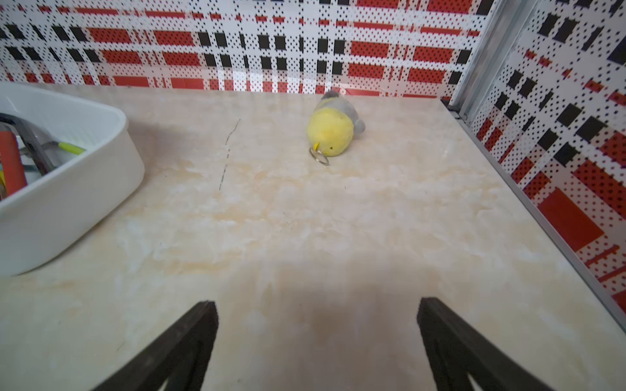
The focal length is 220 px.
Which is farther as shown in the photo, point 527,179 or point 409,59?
point 409,59

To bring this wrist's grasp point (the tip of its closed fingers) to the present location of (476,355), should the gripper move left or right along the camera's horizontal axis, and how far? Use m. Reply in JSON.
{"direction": "right", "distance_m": 0.050}

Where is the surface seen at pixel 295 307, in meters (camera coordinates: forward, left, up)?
(0.173, 0.014, -0.084)

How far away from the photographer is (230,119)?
0.370m

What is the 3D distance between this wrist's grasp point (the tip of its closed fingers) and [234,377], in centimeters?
9.3

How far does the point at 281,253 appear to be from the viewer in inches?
8.05

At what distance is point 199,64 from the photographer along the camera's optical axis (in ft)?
1.444

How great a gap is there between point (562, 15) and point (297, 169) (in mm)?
404

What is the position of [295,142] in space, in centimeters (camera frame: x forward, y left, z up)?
(33.0, 2.7, 7.1)

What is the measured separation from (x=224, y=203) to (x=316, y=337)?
6.17 inches

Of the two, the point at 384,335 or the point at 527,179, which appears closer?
the point at 384,335

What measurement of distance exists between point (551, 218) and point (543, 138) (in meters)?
0.107

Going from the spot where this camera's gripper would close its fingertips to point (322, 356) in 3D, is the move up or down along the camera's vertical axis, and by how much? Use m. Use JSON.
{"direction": "down", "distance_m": 0.055}

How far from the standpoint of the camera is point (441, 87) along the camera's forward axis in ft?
1.462

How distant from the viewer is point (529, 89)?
0.333 meters

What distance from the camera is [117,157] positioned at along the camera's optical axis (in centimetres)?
20.9

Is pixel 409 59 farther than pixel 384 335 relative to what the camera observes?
Yes

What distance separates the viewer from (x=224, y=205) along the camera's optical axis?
24.1 cm

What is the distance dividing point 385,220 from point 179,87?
49.3 centimetres

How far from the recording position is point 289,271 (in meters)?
0.193

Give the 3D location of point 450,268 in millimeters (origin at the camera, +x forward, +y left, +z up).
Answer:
(202, -126, -65)

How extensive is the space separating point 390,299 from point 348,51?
0.408 meters

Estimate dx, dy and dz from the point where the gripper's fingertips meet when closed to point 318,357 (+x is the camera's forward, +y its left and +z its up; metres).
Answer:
(0.056, -0.003, -0.055)

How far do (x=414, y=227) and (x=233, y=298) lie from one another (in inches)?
7.30

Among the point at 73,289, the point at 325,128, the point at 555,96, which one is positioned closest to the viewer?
the point at 73,289

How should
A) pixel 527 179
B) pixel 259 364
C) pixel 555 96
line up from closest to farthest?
pixel 259 364 < pixel 555 96 < pixel 527 179

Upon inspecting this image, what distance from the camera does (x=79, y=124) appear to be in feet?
0.918
